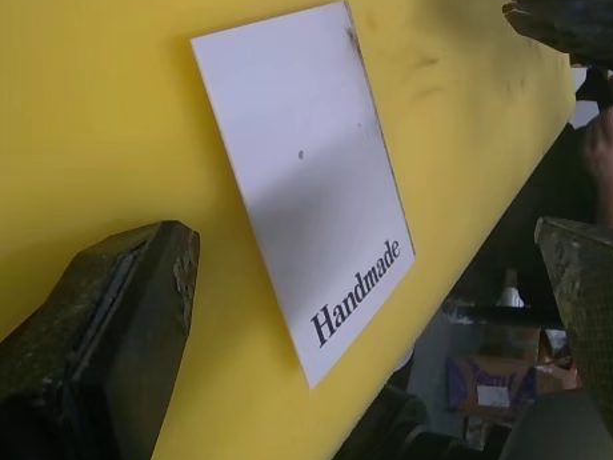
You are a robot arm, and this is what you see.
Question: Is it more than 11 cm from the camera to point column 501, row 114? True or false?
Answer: True

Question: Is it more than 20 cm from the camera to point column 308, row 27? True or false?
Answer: False

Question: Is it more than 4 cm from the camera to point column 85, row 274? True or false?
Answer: True

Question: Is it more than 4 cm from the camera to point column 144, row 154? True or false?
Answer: True

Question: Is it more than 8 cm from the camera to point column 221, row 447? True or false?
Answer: True

